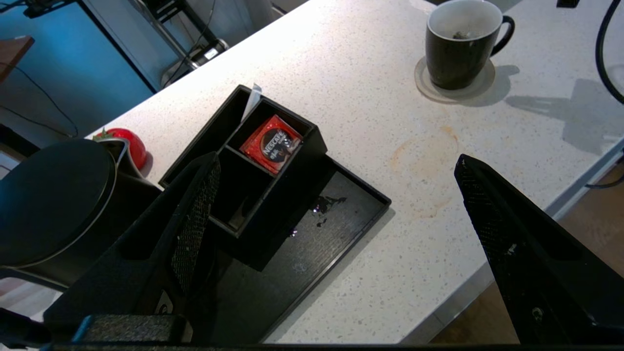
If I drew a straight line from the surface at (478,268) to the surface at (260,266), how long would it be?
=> About 25 centimetres, straight-line.
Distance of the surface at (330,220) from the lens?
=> Roughly 40 centimetres from the viewpoint.
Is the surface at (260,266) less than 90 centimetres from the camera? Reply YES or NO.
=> YES
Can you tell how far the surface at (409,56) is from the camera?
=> 52 centimetres.
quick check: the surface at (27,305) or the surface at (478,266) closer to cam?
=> I'd say the surface at (478,266).
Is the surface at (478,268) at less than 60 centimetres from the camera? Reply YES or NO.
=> YES
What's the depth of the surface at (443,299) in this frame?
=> About 34 centimetres.
